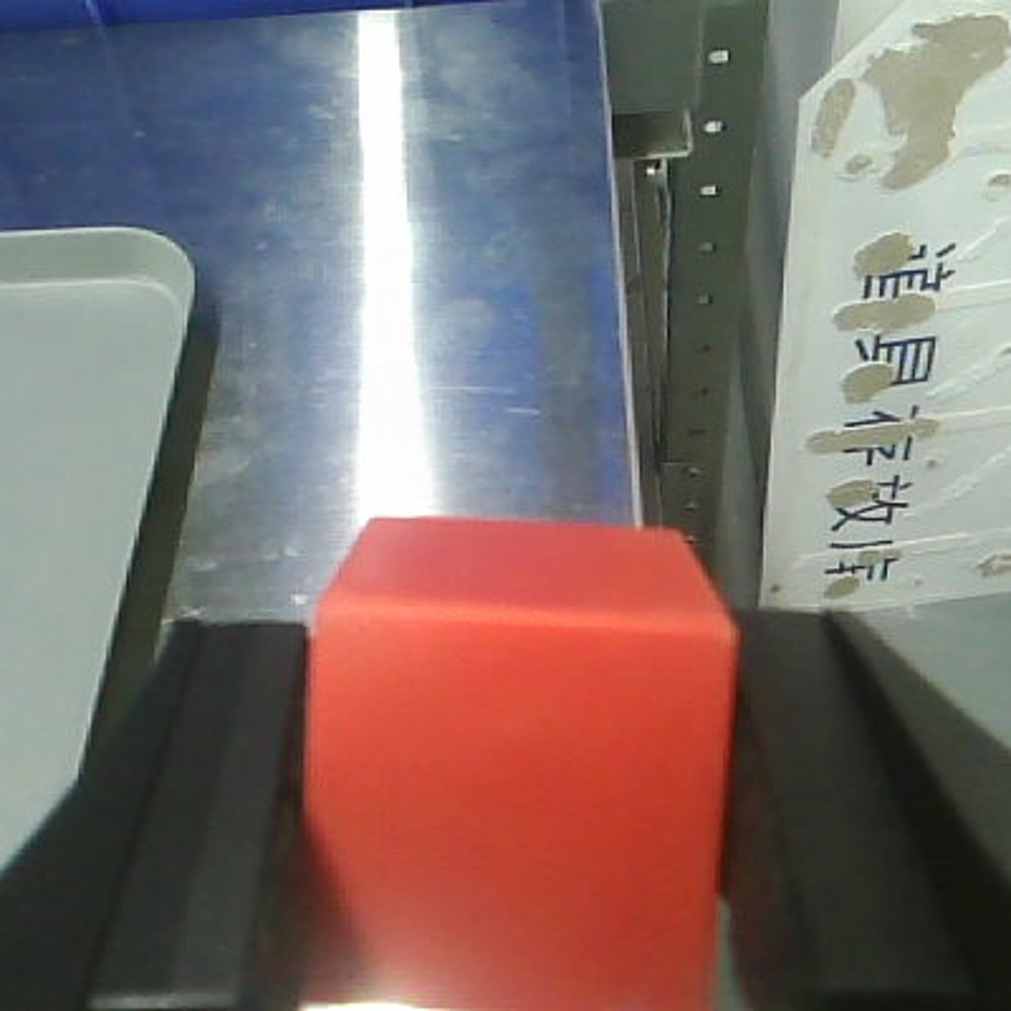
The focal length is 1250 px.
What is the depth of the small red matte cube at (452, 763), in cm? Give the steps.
Real size ≈ 3.2 cm
Edge pixels: (303, 759), (728, 772)
Apparent size = √((728 − 303)² + (772 − 759)²) = 425 px
Distance = focal length × real size / apparent size = 1250 × 3.2 / 425 = 9.4 cm
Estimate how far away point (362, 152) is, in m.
0.466
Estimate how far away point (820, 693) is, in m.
0.095
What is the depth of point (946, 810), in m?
0.079
